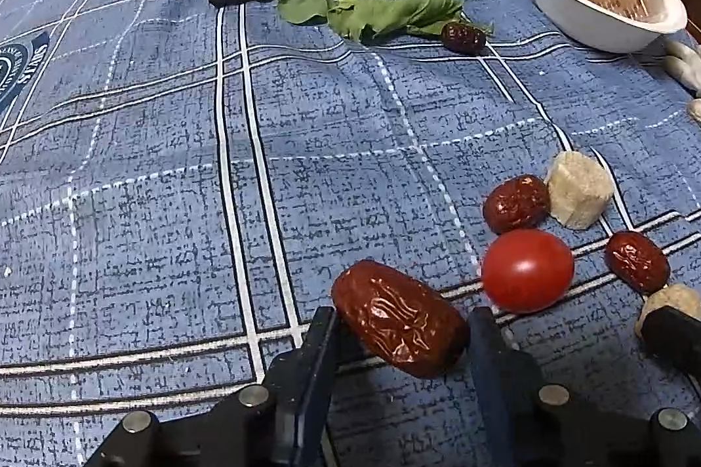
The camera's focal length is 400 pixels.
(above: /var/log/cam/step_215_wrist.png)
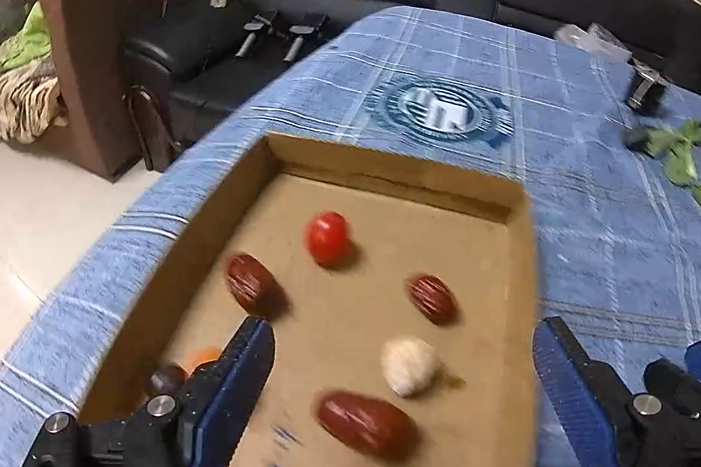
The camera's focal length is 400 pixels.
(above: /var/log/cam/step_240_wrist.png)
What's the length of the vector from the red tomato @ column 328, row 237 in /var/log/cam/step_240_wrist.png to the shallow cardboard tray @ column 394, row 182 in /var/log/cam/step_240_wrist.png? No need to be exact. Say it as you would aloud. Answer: eight centimetres
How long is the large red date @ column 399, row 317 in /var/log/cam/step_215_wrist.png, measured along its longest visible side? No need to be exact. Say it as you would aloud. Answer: four centimetres
